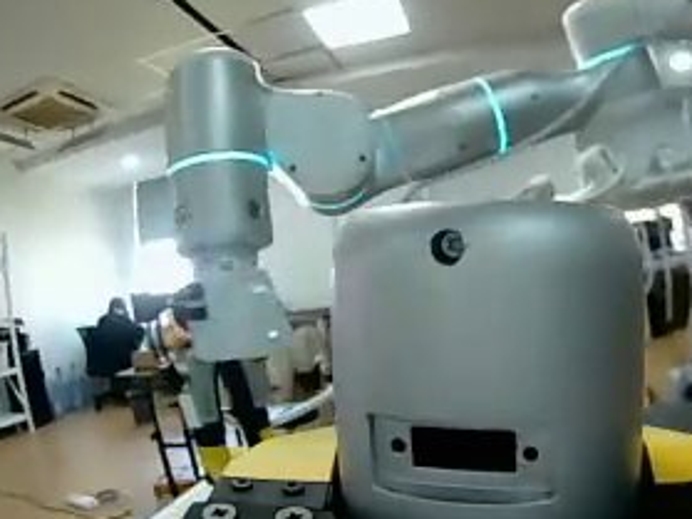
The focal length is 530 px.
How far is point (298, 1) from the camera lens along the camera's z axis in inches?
113.54

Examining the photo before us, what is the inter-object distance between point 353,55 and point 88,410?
4285 millimetres

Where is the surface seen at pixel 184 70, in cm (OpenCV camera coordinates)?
(-16.2, -17.0, 46.4)

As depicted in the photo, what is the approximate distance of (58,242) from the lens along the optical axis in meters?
4.971

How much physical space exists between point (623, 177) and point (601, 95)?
0.919 meters

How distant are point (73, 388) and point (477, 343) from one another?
5775mm

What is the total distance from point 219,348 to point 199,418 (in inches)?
2.86

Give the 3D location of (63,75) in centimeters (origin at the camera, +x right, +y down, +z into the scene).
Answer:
(-214.2, -119.4, 325.4)

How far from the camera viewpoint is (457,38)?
11.770 ft

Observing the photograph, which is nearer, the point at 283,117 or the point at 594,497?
the point at 594,497

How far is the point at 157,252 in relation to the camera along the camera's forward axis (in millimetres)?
5407

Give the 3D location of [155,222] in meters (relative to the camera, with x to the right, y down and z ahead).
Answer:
(-2.086, -0.344, 5.410)

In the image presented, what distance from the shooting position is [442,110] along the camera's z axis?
54.7cm

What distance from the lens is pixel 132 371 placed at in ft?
7.058

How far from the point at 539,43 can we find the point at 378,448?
4.164 metres

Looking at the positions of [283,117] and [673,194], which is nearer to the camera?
[283,117]

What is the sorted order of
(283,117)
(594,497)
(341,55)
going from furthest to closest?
(341,55), (283,117), (594,497)

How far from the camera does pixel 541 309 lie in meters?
0.069

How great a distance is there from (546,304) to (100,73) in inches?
157.02

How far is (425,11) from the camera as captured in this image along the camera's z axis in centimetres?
313.4

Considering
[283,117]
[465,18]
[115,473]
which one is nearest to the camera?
[283,117]

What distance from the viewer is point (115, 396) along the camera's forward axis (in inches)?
200.04

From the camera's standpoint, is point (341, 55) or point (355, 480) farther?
point (341, 55)
